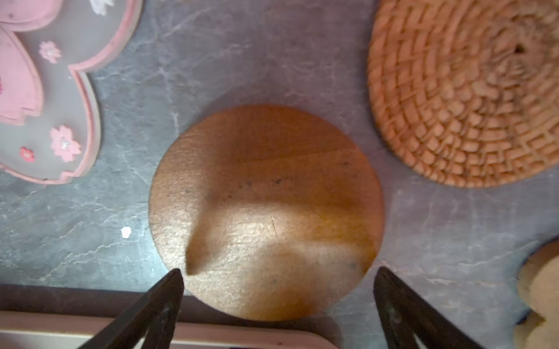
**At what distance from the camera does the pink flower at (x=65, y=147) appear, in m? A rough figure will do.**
It's 0.09 meters away.

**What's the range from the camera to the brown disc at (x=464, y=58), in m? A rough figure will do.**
0.07 meters from the camera.

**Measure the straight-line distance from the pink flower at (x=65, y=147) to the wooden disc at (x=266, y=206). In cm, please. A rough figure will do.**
Roughly 10 centimeters.

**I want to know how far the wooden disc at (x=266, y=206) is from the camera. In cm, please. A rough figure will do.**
Estimated at 9 centimeters.

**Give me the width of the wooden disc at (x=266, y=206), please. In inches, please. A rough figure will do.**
Around 4 inches, I'd say.

